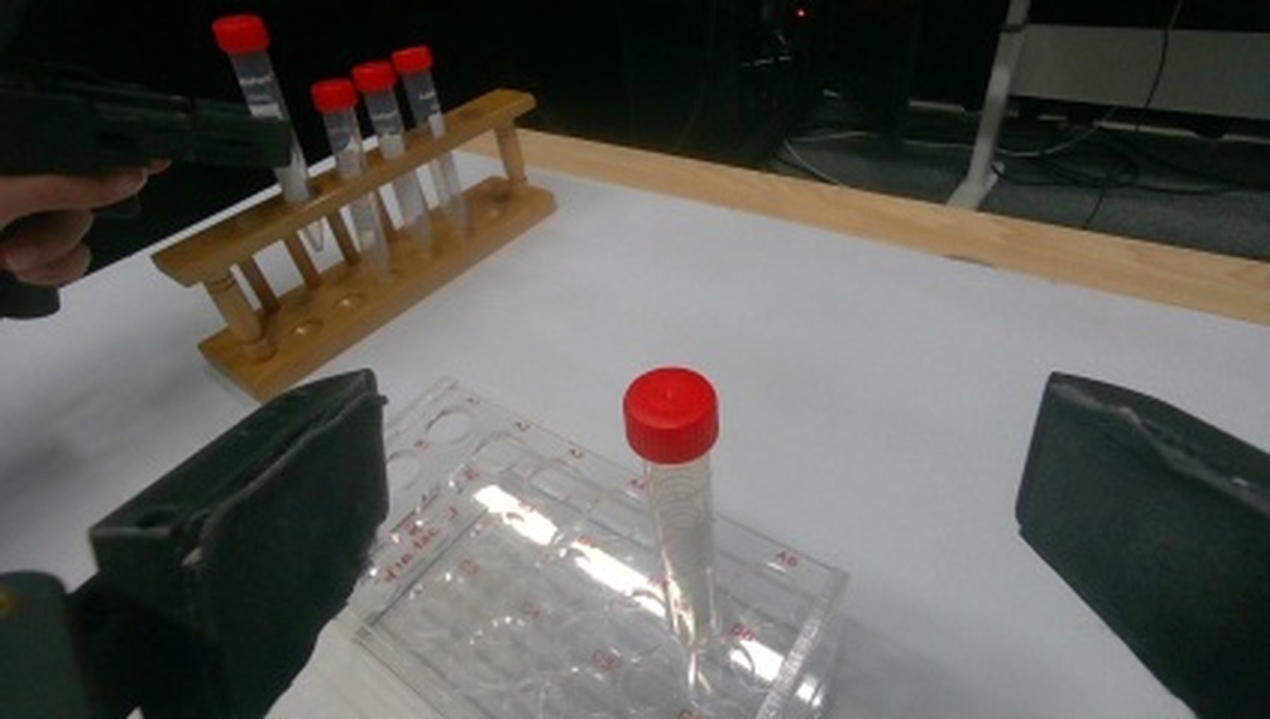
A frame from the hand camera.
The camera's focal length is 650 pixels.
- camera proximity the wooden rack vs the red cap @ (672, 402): red cap
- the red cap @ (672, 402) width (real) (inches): 0.8
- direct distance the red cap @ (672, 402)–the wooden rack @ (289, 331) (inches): 12.5
